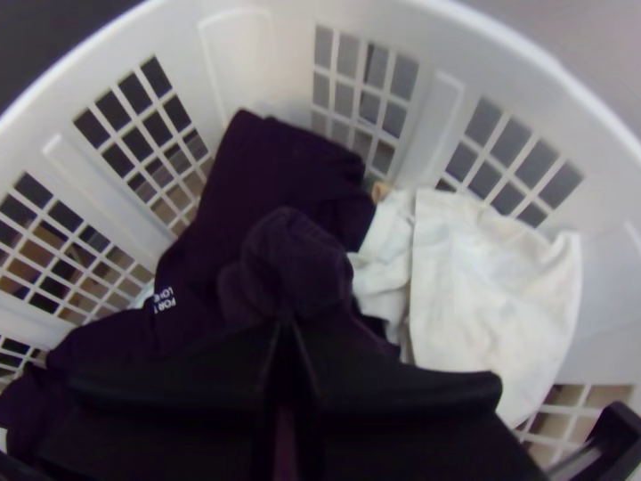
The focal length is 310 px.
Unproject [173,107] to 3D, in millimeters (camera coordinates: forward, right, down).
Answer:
(214, -117, -111)

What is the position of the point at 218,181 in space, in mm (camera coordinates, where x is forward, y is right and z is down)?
(222, -77, -46)

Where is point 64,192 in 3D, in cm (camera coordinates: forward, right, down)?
(16.9, -19.0, -3.8)

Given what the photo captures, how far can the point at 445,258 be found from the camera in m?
0.187

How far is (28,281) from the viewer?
176 mm

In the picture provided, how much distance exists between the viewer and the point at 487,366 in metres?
0.149

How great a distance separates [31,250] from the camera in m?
0.168

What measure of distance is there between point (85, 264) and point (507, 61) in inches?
14.08

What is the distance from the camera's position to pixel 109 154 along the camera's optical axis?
191 mm

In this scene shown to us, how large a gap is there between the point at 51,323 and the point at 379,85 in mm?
372

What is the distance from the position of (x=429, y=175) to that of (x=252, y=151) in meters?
0.134

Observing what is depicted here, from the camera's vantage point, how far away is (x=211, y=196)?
22.2cm

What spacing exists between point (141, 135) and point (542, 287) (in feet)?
1.012

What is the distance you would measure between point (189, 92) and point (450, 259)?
234 millimetres

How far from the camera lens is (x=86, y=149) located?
16.9 cm

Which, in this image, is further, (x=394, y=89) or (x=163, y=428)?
(x=394, y=89)

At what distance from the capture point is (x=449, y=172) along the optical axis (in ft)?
0.689

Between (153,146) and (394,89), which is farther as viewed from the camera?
(153,146)

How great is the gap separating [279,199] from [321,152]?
0.166 ft

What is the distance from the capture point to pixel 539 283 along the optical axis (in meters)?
0.157

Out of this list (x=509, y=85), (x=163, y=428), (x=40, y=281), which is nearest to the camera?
(x=163, y=428)

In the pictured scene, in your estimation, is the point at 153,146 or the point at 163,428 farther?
the point at 153,146

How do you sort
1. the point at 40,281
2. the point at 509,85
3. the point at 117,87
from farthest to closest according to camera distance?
1. the point at 40,281
2. the point at 117,87
3. the point at 509,85
